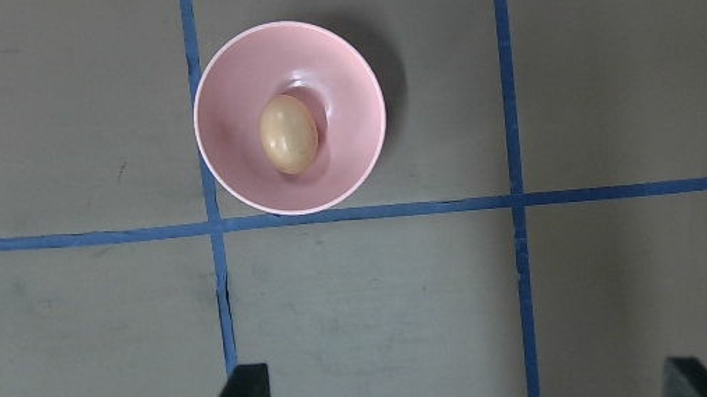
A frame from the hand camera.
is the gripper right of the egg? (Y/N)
Y

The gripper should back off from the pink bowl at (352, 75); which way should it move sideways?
right

